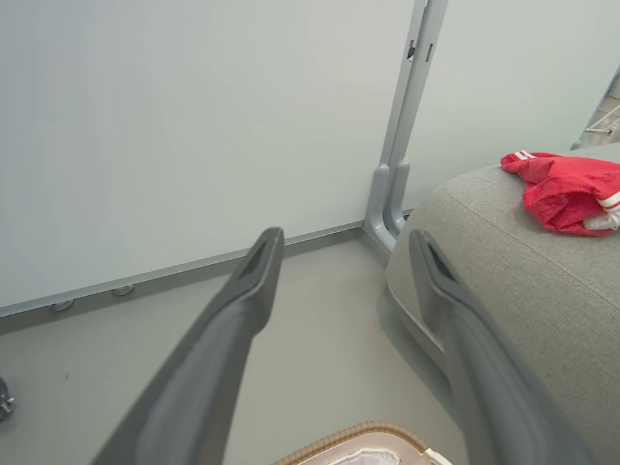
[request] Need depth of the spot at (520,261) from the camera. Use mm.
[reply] 374mm
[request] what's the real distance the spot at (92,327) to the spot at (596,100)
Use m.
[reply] 1.662m
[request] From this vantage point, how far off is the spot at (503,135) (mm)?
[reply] 910mm
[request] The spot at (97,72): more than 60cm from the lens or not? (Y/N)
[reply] N
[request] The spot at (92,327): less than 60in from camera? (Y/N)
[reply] Y
